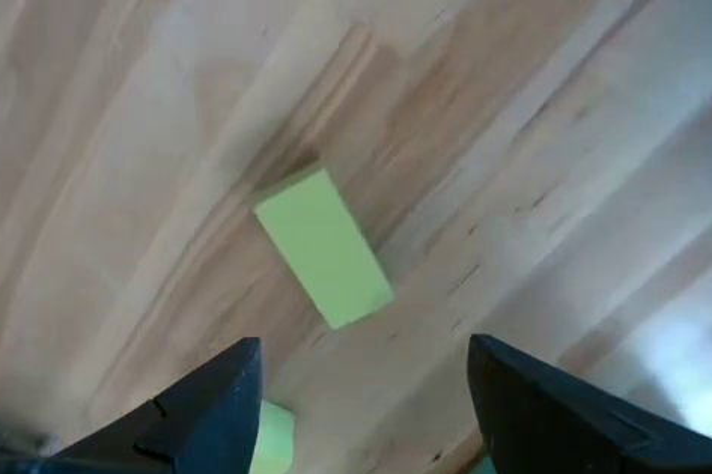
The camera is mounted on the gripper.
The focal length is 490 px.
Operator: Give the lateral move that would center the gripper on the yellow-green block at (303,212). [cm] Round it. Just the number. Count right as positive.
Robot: -2
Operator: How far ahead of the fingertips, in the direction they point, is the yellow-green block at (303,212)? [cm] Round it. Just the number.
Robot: 8
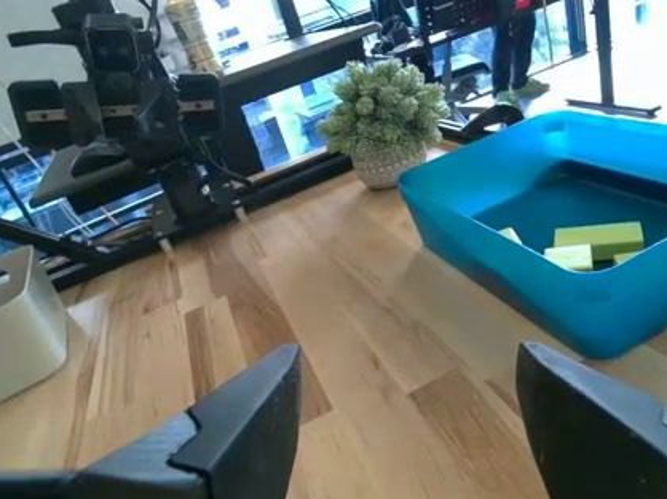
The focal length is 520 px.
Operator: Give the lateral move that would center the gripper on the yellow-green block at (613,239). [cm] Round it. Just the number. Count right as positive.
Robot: 17
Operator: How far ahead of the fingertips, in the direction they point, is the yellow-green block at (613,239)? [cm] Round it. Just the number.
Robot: 26
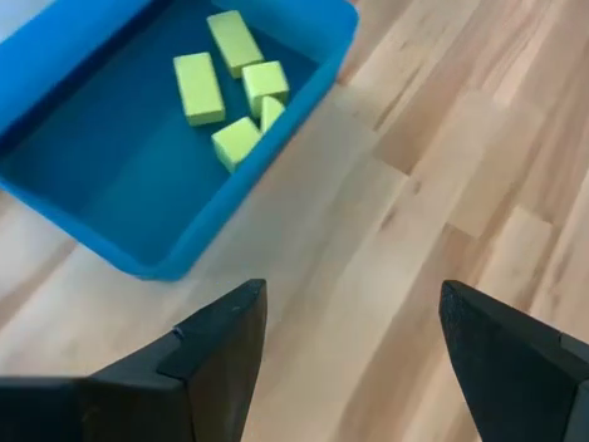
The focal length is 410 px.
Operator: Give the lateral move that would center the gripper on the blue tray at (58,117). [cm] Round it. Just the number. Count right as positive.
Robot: -23
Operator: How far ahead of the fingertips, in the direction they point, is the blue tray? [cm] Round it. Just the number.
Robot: 24
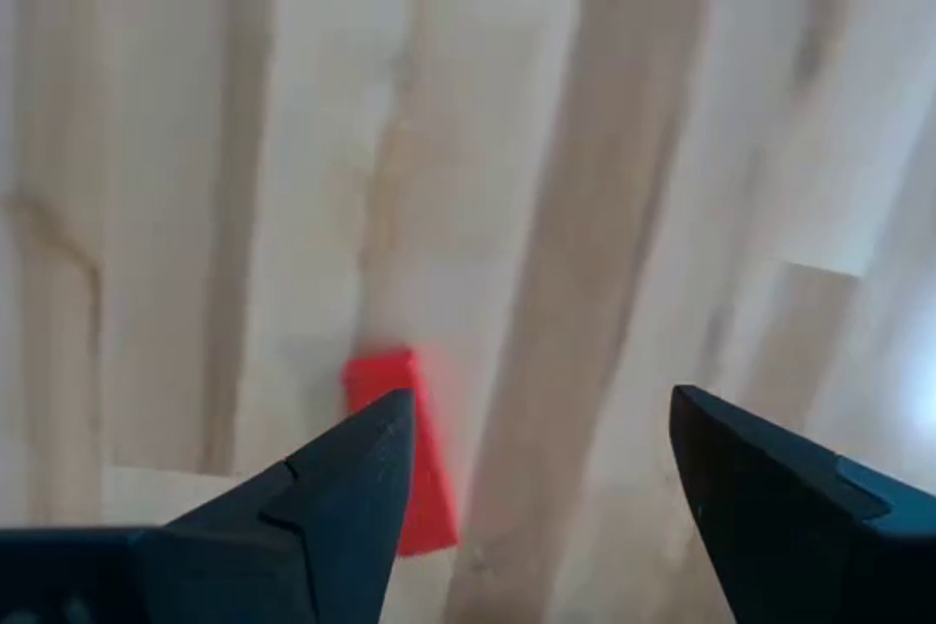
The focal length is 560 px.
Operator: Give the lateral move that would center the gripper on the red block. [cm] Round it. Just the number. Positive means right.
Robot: -5
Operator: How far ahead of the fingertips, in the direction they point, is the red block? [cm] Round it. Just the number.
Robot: 8
